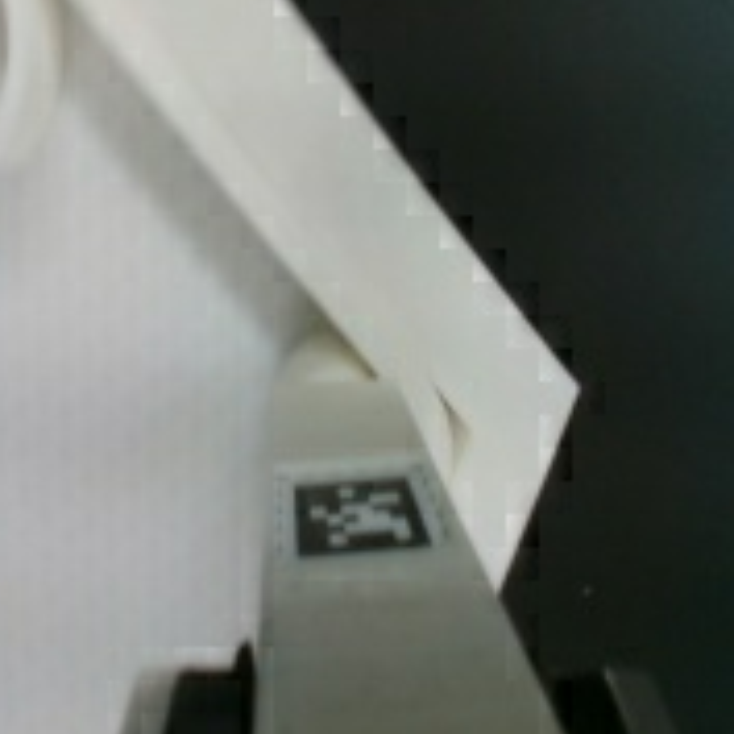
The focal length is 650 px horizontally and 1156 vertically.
Which one is closer to the lens, the spot at (126, 570) or the spot at (279, 39), in this image? -> spot at (279, 39)
The spot at (114, 590) — depth in inches? Just the number. -> 7.3
From where this photo was taken, how far away is the spot at (549, 549) in inches? Just the number. -> 8.0
dist the spot at (553, 408) to the spot at (383, 76) in inches? Just the number. -> 2.7
Is the spot at (383, 76) at less than 5 inches from the camera? -> No
Is it more than 3 inches from the camera to the spot at (553, 408)? -> Yes
How far off is the spot at (22, 43) from whoever took this picture in inches? Just the number. -> 5.6
